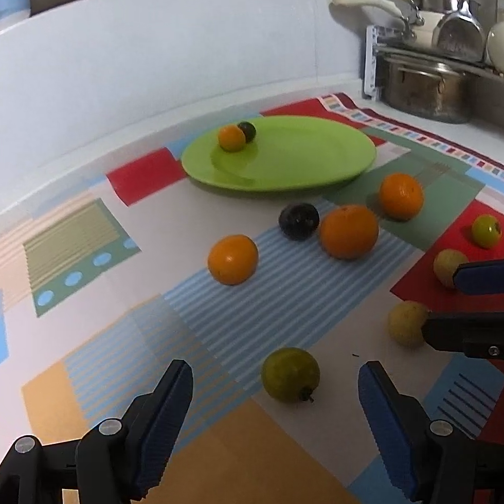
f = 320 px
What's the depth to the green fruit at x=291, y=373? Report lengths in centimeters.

around 14.2 cm

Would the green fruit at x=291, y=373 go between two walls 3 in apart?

yes

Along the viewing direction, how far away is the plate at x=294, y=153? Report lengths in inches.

around 13.9 in

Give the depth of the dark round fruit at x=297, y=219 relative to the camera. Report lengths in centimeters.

around 22.6 cm

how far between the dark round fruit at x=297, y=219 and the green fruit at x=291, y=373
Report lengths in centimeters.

around 12.2 cm

